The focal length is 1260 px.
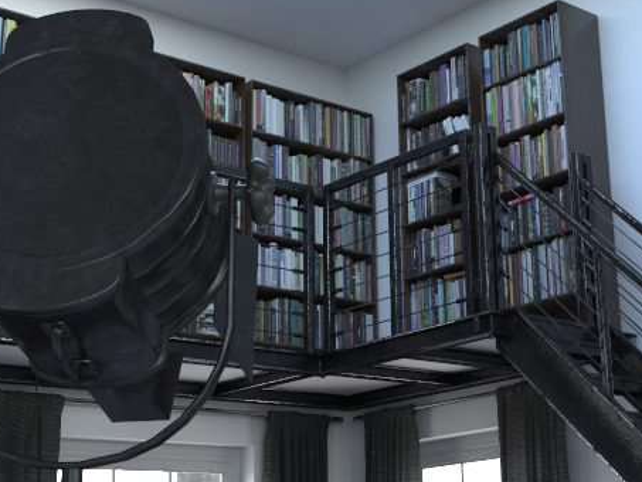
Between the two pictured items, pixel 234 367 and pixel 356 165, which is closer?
pixel 234 367

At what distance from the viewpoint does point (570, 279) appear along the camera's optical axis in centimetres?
566

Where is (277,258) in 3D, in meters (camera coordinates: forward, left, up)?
(6.79, 0.23, -0.09)

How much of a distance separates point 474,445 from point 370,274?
3.98 ft

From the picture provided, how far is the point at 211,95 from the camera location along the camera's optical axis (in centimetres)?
677

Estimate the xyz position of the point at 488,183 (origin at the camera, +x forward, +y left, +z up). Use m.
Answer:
(5.28, -0.71, 0.24)

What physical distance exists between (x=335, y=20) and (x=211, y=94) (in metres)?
0.86

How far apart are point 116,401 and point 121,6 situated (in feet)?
18.0

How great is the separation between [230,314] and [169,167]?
0.17 metres

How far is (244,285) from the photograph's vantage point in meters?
1.70

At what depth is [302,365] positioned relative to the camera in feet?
19.4

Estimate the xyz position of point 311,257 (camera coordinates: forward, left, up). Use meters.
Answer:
(6.07, 0.04, -0.08)

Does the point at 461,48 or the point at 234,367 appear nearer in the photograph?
the point at 234,367

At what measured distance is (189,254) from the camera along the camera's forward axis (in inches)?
55.7

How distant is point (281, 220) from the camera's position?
22.5 feet

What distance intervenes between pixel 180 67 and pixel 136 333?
5477mm

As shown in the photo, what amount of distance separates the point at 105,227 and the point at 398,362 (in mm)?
4870

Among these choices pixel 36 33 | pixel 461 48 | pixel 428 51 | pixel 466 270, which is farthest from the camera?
pixel 428 51

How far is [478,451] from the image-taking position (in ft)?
21.3

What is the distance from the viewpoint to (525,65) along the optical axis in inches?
241

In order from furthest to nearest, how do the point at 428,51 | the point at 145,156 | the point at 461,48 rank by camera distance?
the point at 428,51 → the point at 461,48 → the point at 145,156

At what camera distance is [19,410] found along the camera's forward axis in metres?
5.90

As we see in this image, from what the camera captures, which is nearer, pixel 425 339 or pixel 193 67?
pixel 425 339
